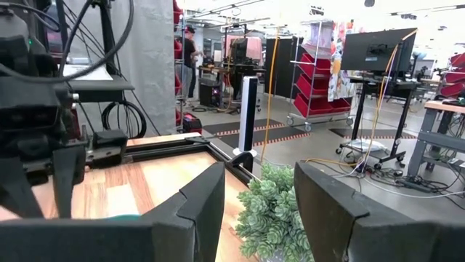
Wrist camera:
Input: Tell me how to nudge the arm so it's aiming right at the plant. (Unit: metres) Return JSON. Positive means right and up.
Output: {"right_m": 0.027, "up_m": -0.135}
